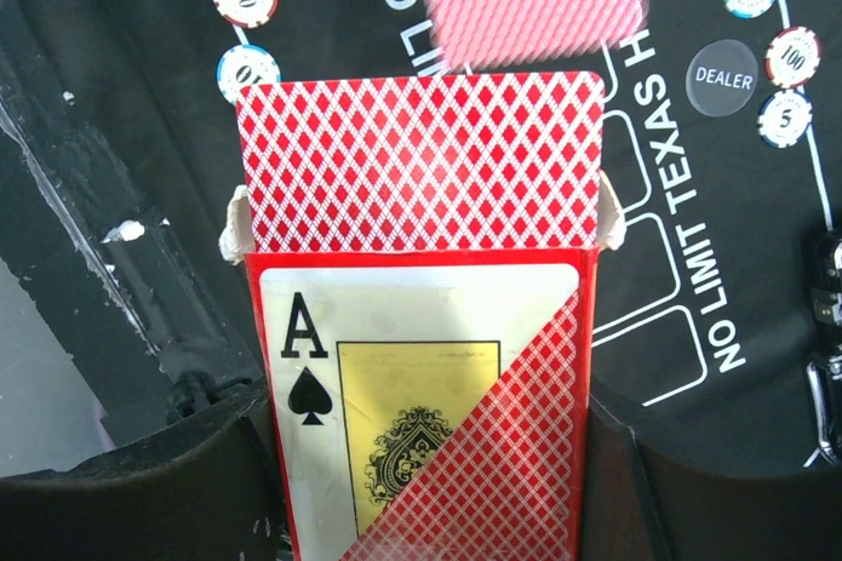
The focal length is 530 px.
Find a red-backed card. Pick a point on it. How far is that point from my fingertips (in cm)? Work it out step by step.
Where the fingertips would meet: at (430, 363), depth ~ 14.9 cm
Red-backed card: at (491, 33), depth ~ 34.6 cm
Forward = object depth - fingertip depth = 34.6 - 14.9 = 19.7 cm
Right of the fingertips ~ 3.8 cm
Down from the fingertips ~ -19.3 cm
Total distance = sqrt(forward**2 + right**2 + down**2) = sqrt(19.7**2 + 3.8**2 + (-19.3)**2) = 27.8 cm
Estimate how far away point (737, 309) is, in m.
0.414
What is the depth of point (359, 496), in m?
0.108
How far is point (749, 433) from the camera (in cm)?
44.5
